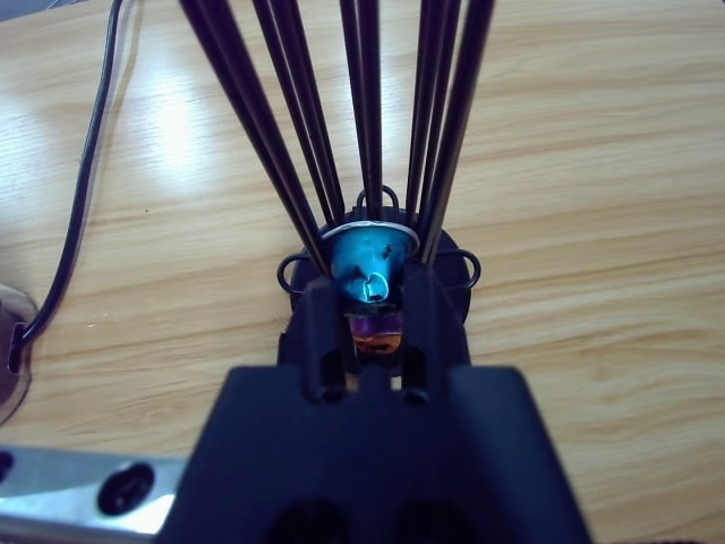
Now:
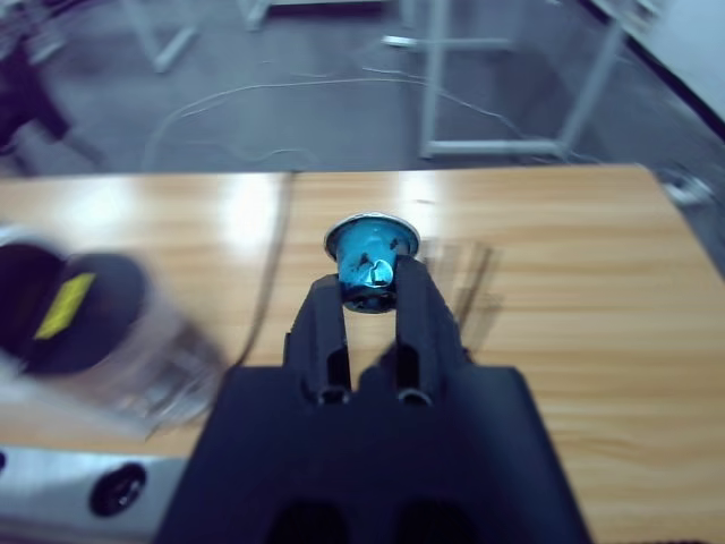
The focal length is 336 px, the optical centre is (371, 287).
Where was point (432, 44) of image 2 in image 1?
out of view
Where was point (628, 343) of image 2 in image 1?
[692, 185]
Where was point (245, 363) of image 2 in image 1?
[66, 307]
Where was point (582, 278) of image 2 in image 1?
[615, 93]
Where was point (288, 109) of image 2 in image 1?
out of view
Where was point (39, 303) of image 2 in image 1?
out of view
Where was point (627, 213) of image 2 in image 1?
[659, 1]
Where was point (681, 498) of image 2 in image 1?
out of view
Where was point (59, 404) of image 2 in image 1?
out of view
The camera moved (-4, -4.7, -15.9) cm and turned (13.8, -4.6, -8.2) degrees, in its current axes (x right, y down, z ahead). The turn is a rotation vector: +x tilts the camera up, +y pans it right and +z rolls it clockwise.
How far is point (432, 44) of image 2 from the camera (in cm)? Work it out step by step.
Match in image 1: out of view, so can't triangulate
Depth by eye ≈ 134.1 cm
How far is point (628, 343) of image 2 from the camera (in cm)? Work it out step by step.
Match in image 1: (692, 185)
Lens distortion: too large to triangulate
Depth by eye ≈ 38.1 cm
